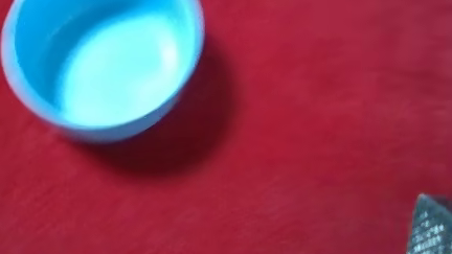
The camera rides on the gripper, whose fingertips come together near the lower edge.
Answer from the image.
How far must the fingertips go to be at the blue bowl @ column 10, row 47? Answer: 27.1 cm
